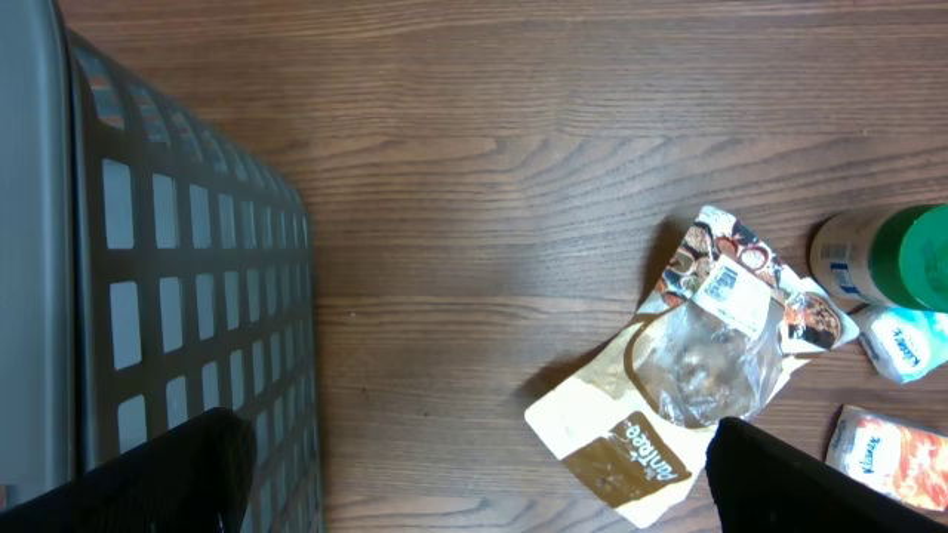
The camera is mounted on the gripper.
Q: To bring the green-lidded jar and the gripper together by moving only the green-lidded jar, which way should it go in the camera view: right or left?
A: left
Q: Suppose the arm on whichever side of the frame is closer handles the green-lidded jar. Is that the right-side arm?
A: yes
